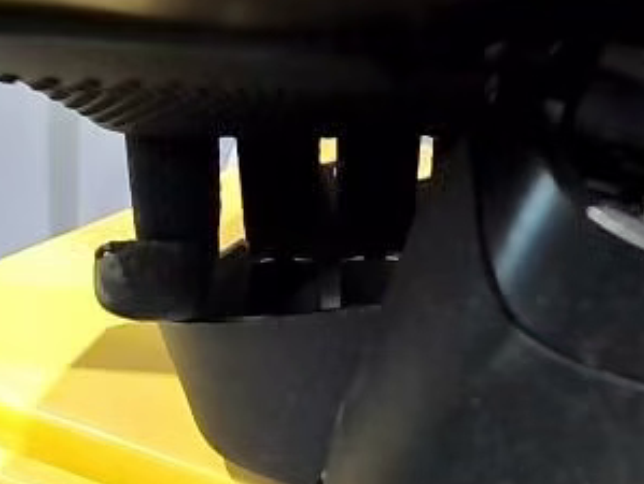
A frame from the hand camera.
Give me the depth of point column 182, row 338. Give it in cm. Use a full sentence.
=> The camera sees point column 182, row 338 at a depth of 11 cm.
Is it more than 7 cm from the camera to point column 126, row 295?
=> yes
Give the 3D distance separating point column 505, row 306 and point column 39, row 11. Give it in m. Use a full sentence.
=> The actual distance between point column 505, row 306 and point column 39, row 11 is close to 0.05 m.
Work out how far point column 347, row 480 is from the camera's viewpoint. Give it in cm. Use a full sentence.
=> The depth of point column 347, row 480 is 7 cm.
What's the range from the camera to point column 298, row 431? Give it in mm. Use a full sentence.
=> Seen from the camera, point column 298, row 431 lies at a depth of 103 mm.
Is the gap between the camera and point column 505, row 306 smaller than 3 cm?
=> no
